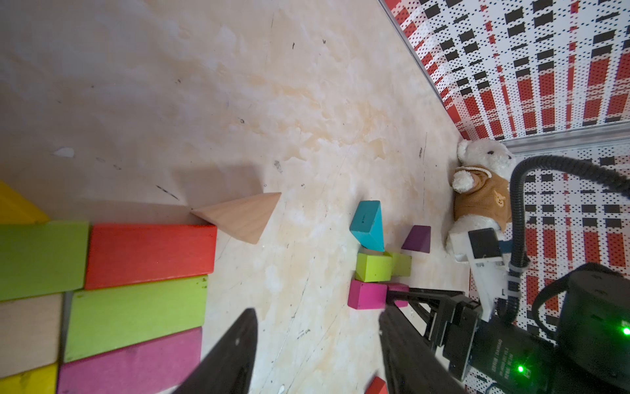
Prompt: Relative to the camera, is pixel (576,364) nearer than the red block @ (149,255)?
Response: no

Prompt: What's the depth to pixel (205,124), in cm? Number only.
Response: 15.8

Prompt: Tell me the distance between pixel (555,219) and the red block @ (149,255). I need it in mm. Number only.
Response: 829

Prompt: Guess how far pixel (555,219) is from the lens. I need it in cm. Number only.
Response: 56.5

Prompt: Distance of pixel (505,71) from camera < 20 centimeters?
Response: no

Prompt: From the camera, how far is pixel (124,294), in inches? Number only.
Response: 4.5

